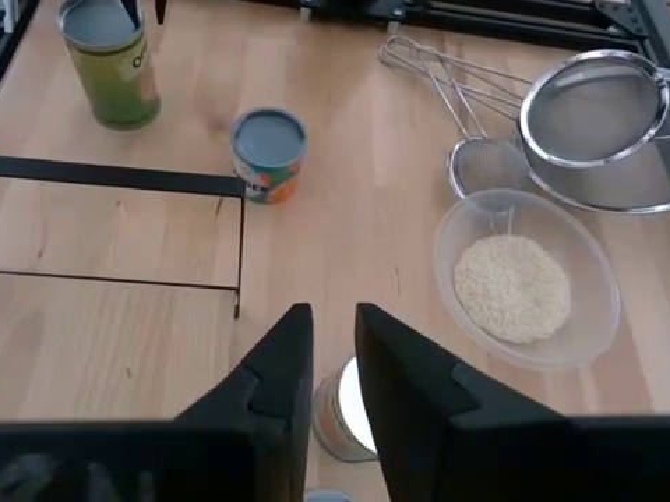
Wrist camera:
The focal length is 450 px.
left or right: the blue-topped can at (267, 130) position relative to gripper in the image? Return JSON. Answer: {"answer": "left"}
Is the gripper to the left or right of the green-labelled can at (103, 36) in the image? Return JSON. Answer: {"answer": "right"}
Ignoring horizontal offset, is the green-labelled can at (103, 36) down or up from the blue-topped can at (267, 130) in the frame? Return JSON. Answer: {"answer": "up"}
